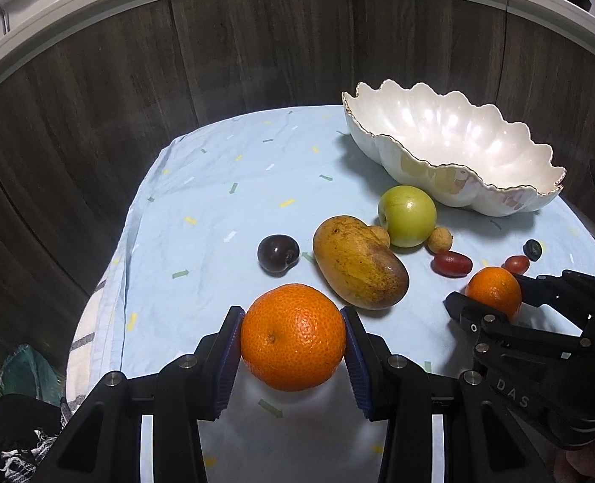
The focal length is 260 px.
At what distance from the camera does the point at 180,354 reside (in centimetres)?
14.7

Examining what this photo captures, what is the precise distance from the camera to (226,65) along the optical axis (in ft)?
1.319

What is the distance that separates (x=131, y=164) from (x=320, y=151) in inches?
13.66

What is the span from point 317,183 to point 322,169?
27 mm

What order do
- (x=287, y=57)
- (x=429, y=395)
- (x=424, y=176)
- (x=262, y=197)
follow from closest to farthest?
(x=429, y=395) → (x=424, y=176) → (x=262, y=197) → (x=287, y=57)

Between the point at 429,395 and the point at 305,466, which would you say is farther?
the point at 305,466

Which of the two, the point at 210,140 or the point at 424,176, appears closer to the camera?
the point at 424,176

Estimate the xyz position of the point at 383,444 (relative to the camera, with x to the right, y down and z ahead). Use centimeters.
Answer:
(4.7, 10.9, 10.4)

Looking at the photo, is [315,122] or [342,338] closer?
[342,338]

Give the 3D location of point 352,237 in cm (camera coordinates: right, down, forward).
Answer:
(3.3, -0.3, 15.1)

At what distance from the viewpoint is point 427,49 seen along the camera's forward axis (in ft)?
1.310

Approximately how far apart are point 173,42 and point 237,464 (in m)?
0.541

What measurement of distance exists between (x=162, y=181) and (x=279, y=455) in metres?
0.304

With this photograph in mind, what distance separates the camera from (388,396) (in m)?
0.063

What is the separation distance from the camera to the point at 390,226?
184 mm

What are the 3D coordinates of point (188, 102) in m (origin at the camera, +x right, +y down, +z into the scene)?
(-0.200, -0.260, 0.405)

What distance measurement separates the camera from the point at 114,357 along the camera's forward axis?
14.0 cm

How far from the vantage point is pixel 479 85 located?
36.0 cm

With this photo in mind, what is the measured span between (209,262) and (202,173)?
14.0cm

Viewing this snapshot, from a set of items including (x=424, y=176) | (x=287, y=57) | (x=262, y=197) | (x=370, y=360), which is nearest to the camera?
(x=370, y=360)

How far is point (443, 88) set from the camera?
0.433 meters

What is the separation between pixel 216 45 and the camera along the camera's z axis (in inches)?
14.32

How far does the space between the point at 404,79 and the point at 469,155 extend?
332mm
